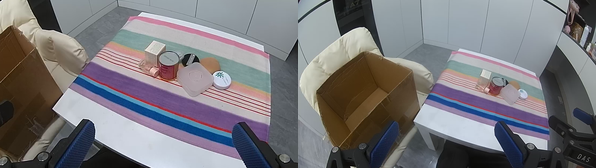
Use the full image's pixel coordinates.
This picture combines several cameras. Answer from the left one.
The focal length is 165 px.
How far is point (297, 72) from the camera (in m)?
1.093
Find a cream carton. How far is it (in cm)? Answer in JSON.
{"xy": [154, 50], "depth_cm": 45.5}
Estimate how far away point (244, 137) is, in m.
0.087
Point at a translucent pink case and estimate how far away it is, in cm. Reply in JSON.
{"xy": [194, 79], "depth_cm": 42.7}
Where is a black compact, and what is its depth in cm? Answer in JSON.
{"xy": [190, 59], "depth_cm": 48.6}
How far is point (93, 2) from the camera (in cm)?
139.2
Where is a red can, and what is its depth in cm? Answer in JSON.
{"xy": [168, 66], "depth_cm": 41.2}
